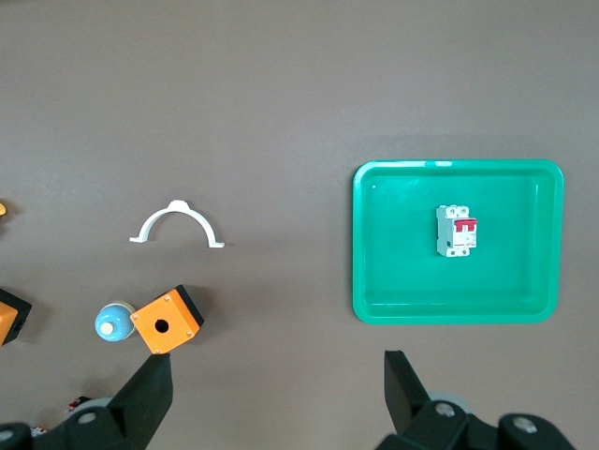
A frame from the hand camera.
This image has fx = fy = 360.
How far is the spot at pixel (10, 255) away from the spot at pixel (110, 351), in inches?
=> 9.2 in
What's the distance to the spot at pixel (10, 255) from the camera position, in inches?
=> 23.9 in
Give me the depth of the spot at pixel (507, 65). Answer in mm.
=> 573 mm
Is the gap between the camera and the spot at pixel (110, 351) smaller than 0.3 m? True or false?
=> false
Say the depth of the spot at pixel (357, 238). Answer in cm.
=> 57.7 cm
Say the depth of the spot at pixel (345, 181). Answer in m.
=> 0.592 m
